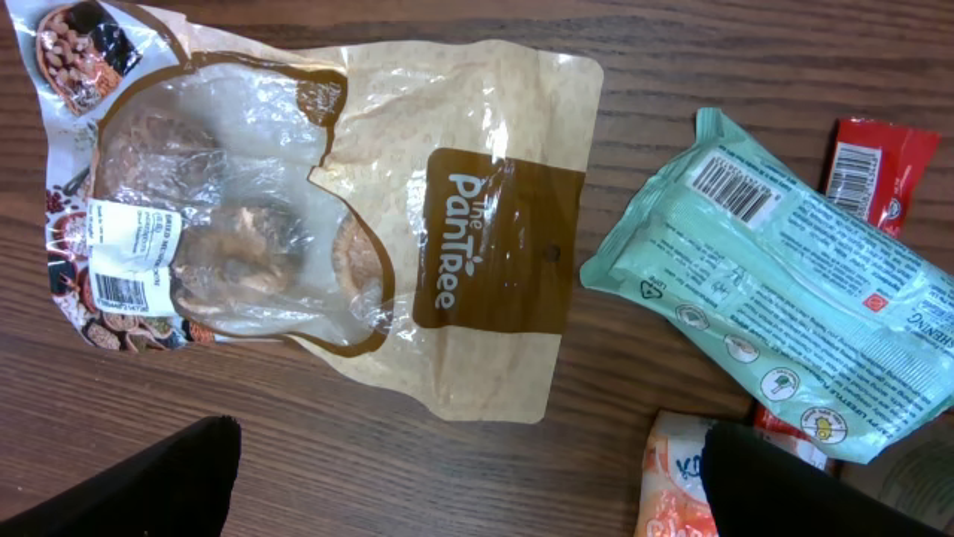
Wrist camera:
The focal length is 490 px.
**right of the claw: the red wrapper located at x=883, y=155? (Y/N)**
Y

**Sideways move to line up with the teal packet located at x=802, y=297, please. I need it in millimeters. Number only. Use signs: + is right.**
+114

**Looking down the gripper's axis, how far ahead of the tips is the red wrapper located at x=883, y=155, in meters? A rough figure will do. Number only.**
0.11

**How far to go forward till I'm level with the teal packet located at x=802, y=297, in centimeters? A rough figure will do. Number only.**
8

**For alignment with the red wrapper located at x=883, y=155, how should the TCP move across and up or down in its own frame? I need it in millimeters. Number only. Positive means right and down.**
[+152, -35]

